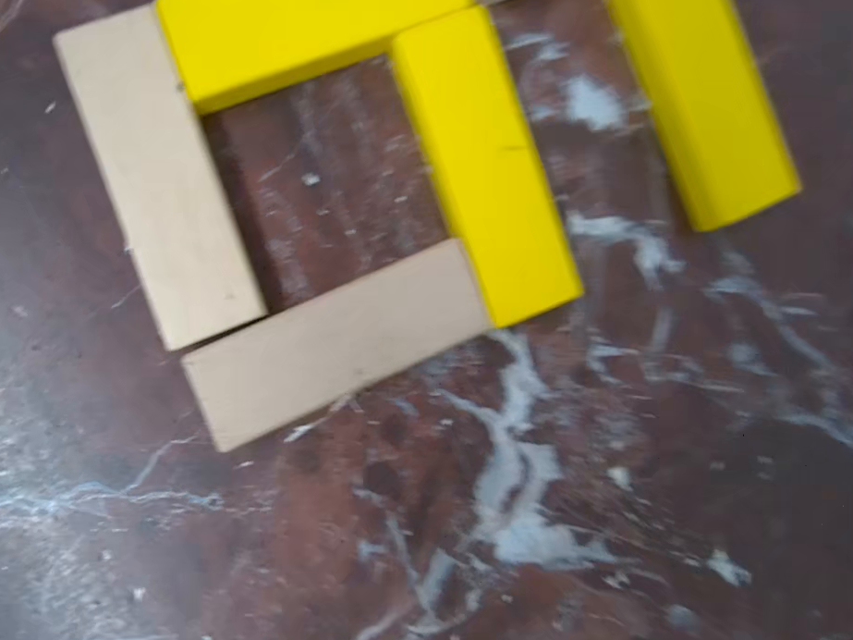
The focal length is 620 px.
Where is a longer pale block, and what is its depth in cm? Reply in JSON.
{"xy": [140, 118], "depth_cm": 18.0}
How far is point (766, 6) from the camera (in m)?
0.22
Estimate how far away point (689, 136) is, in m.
0.20
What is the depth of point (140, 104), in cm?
18.1
